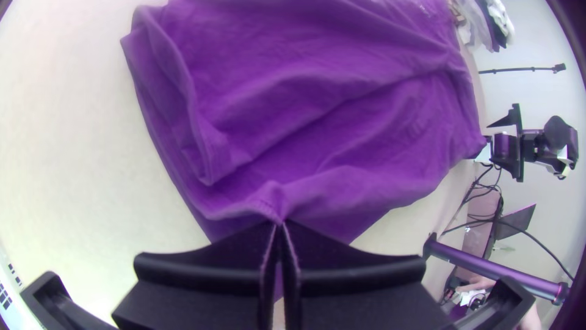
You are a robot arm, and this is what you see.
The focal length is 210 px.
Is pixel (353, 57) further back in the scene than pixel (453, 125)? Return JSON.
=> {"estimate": false}
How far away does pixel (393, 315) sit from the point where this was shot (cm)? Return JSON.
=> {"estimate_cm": 3.1}
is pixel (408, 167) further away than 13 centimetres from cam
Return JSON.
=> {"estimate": true}
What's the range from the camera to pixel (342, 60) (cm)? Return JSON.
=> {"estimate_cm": 17.2}
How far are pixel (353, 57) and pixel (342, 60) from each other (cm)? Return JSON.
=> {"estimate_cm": 1.8}
